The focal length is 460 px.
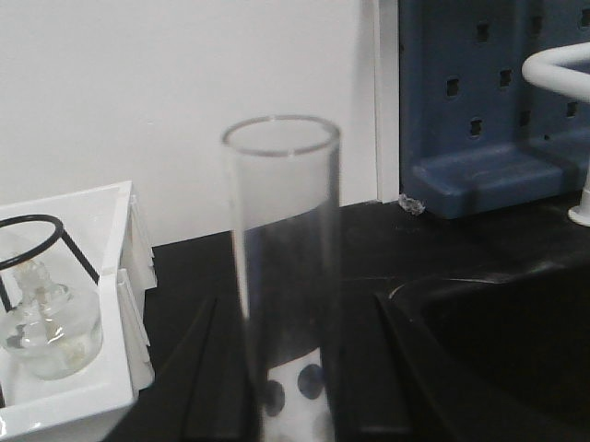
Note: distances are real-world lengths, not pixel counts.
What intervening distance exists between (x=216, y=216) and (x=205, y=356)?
49.7 cm

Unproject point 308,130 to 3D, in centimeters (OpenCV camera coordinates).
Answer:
(0.2, -1.6, 9.4)

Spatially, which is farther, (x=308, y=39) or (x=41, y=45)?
(x=308, y=39)

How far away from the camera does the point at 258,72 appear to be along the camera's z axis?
1.687 ft

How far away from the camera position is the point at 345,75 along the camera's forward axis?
1.771 ft

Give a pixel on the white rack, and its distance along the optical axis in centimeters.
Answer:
(300,401), 9.3 centimeters

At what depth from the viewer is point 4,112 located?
1.543ft

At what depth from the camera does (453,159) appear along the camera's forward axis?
1.892 ft

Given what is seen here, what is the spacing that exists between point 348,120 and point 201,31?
0.198 metres

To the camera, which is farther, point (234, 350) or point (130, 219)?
point (130, 219)

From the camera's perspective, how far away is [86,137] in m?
0.500

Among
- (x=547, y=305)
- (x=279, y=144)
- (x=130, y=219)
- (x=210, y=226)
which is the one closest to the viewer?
(x=279, y=144)

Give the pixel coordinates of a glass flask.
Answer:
[41, 322]

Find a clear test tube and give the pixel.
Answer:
(281,258)

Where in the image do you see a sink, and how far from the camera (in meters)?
[516, 359], 0.474 meters

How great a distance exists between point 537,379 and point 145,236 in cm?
44.0

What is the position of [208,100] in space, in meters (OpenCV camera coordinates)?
(-0.099, -0.121, 0.514)

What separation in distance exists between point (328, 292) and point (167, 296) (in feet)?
1.352

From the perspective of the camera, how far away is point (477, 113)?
22.41 inches

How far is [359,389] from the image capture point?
0.080 meters

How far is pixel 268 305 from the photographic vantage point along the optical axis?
0.088 m
